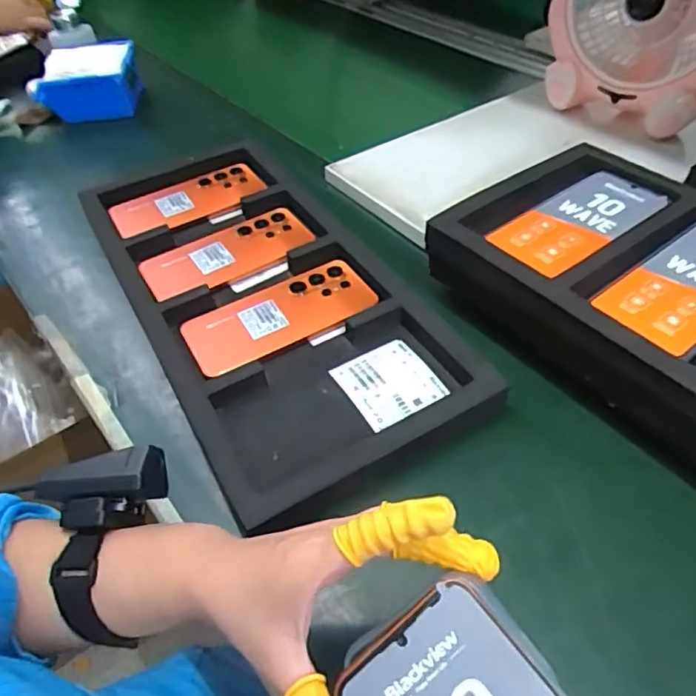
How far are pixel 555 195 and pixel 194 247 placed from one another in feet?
1.18

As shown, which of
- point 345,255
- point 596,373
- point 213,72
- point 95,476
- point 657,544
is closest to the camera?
point 95,476

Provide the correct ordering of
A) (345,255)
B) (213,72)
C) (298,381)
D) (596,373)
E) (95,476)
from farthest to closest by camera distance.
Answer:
(213,72) > (345,255) > (298,381) > (596,373) > (95,476)

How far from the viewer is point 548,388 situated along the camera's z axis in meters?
0.48

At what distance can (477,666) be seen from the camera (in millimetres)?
262

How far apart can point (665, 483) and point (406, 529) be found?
10.09 inches

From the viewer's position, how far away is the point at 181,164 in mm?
716

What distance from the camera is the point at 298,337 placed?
1.720 feet

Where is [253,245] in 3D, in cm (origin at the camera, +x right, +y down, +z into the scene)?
(-9.9, -10.8, 62.2)

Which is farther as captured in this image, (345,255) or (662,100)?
(662,100)

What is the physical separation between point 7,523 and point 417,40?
3.661ft

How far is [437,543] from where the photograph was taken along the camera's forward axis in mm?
277

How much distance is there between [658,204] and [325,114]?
1157 mm

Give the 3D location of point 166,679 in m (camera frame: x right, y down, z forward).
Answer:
(-0.164, 0.301, 0.538)

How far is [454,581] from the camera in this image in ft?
0.89

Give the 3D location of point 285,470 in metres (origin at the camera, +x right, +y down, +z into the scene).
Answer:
(-0.045, 0.088, 0.425)

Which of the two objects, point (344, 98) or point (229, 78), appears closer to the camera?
point (344, 98)

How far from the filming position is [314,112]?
1.55 metres

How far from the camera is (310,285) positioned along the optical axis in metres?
0.57

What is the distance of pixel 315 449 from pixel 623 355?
0.23 m

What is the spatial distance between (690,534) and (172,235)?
1.768ft

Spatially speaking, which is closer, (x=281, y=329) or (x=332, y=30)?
(x=281, y=329)

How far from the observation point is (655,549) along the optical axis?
0.39 meters
